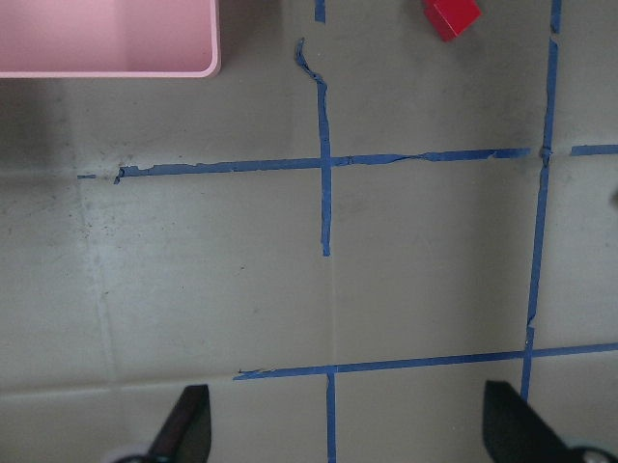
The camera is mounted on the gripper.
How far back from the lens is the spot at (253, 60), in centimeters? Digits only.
43.9
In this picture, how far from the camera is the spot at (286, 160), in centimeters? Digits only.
46.4
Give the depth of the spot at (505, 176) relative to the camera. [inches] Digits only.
19.1
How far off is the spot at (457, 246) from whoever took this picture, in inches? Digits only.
19.7
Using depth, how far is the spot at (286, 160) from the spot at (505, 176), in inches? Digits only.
9.3
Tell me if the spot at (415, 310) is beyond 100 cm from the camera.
No.
